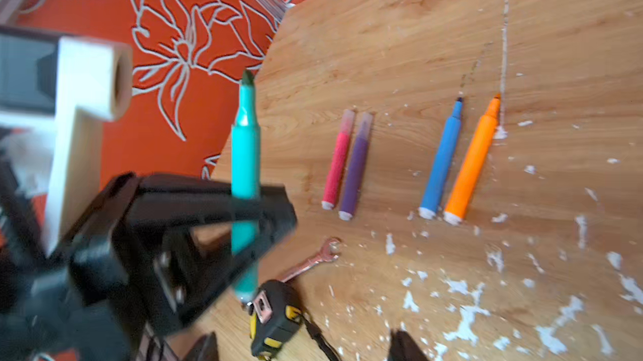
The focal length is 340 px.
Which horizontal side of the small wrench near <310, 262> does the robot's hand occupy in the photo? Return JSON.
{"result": "left"}
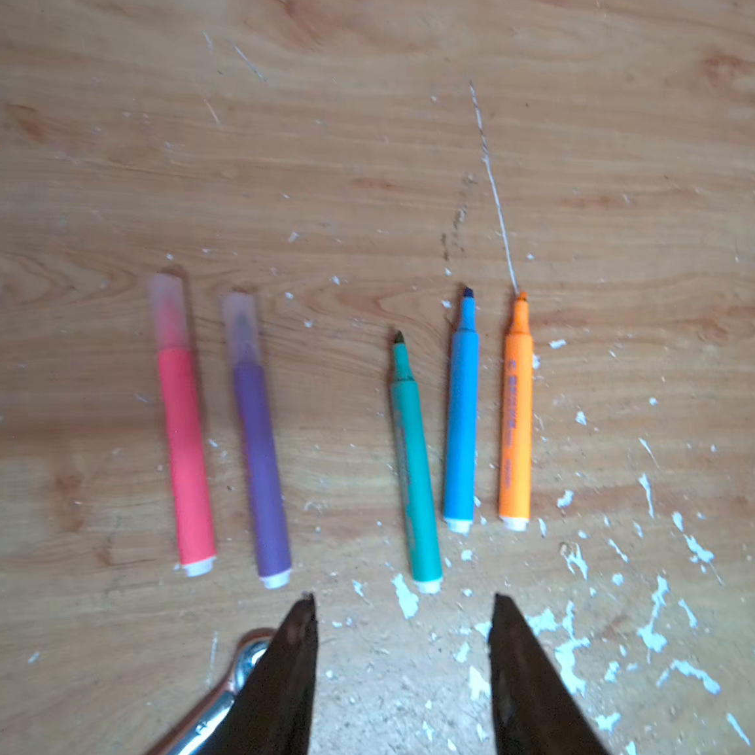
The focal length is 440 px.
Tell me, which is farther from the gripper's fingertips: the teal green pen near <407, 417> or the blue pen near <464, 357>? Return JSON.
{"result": "blue pen"}
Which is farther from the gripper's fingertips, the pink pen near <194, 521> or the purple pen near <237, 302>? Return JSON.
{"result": "purple pen"}
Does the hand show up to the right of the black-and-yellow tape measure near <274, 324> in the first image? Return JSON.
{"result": true}
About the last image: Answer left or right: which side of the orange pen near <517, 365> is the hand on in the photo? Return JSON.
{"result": "left"}
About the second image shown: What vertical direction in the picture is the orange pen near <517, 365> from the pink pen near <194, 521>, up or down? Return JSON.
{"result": "up"}
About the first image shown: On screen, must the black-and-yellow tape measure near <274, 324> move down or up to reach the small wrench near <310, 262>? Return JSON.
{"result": "up"}
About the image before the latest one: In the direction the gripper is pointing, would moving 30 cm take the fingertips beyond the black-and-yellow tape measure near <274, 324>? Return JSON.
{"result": true}
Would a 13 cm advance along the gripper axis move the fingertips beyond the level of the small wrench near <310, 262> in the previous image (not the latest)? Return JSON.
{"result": false}
